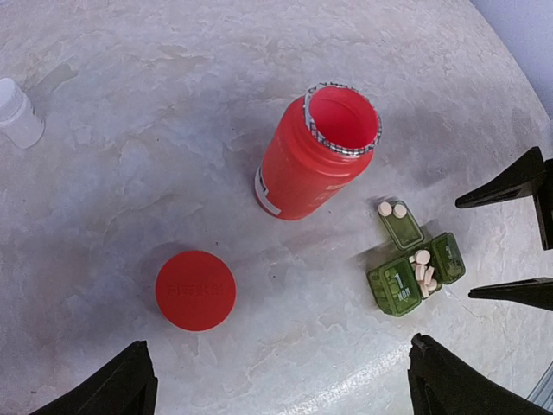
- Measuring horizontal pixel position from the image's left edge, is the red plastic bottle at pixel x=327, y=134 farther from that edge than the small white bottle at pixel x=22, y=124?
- Yes.
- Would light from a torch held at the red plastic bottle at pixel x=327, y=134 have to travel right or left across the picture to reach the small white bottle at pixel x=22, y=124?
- Left.
